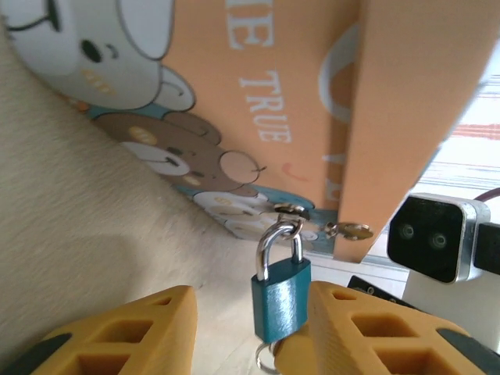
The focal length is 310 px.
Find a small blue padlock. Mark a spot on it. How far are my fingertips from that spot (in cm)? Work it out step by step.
Where the fingertips would meet: pixel (253, 300), depth ≈ 9.3 cm
Small blue padlock: pixel (280, 284), depth ≈ 10.6 cm
Forward = object depth - fingertip depth = 10.6 - 9.3 = 1.3 cm
Right of the fingertips ≈ 0.9 cm
Down from the fingertips ≈ -0.1 cm
Total distance = √(forward² + right² + down²) = √(1.3² + 0.9² + (-0.1)²) = 1.6 cm
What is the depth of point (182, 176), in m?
0.098
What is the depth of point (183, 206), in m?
0.123
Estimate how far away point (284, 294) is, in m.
0.106
